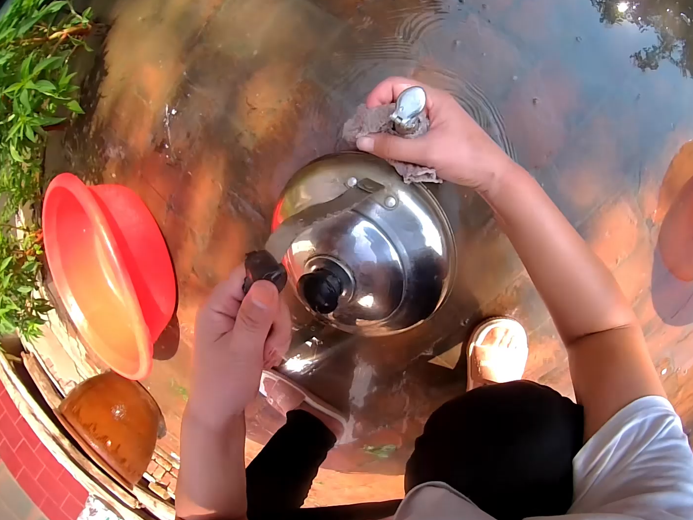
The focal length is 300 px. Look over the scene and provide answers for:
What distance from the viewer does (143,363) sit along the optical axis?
522mm

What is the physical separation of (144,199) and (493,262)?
2.427 ft

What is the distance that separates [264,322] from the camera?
6.42 inches

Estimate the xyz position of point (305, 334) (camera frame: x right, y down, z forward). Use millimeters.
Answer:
(-43, 76, 304)

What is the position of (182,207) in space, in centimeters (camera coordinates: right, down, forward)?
(-34.6, -11.4, 56.5)

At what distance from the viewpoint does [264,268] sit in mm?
170

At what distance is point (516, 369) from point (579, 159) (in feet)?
1.26

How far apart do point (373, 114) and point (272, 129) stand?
0.30 metres

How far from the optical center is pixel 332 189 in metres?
0.24

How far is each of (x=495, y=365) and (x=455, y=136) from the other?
1.381ft

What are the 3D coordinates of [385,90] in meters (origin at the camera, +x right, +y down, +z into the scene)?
(0.028, -0.134, 0.210)

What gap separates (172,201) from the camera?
0.56 metres

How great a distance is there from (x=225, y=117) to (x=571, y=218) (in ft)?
1.98

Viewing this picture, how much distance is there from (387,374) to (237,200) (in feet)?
1.51

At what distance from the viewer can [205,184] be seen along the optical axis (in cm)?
52.9

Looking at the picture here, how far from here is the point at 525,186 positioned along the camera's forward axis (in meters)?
0.22

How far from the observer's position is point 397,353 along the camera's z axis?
1.855 ft

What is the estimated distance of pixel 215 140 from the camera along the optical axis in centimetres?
48.1
